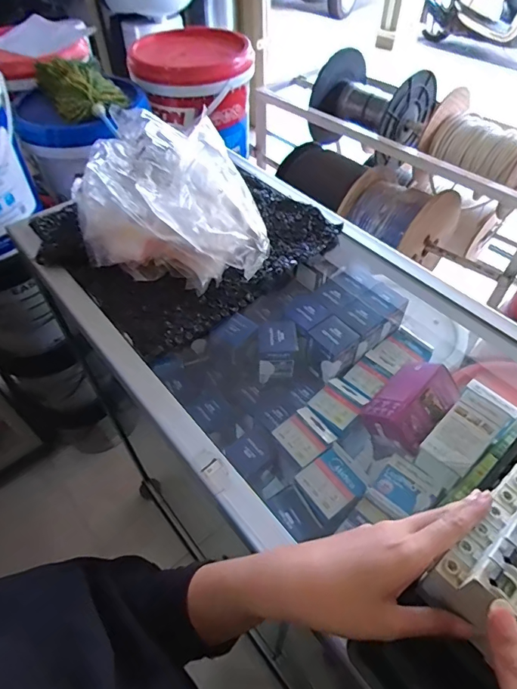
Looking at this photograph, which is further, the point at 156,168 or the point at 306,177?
the point at 306,177

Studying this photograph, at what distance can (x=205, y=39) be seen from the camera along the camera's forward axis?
1.182 meters

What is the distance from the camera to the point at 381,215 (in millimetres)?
1265

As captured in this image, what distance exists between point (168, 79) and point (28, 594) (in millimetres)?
1200

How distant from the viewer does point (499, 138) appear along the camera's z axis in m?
1.176

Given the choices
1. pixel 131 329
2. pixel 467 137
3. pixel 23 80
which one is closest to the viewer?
pixel 131 329

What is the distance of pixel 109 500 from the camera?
1.633 meters

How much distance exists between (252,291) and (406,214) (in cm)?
86.4

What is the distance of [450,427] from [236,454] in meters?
0.267

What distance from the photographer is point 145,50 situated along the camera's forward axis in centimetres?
110.6

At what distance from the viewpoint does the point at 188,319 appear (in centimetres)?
51.8

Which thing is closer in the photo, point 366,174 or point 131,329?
point 131,329

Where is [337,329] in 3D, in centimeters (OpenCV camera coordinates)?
(10.9, -2.0, 59.2)

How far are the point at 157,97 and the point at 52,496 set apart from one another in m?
1.389

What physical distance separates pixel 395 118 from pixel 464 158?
250mm

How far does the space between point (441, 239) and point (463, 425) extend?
1062mm

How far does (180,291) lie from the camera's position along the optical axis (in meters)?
0.548

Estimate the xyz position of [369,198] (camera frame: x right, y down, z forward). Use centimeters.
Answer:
(33.6, -44.4, 130.6)

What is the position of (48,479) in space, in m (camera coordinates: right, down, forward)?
(-0.774, 0.498, 1.588)

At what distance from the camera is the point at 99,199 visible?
1.616 feet

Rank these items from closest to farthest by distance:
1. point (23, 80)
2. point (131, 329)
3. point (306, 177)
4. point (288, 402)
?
point (131, 329), point (288, 402), point (23, 80), point (306, 177)

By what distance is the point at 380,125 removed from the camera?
132.9 centimetres

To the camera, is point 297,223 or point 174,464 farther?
point 174,464
